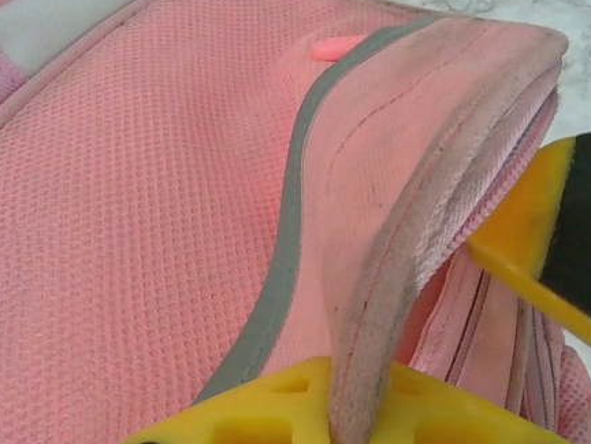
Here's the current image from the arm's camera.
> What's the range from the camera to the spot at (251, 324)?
It's roughly 149mm from the lens.
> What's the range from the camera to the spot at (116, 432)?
It's roughly 133mm from the lens.
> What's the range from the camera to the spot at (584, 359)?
It's roughly 306mm from the lens.
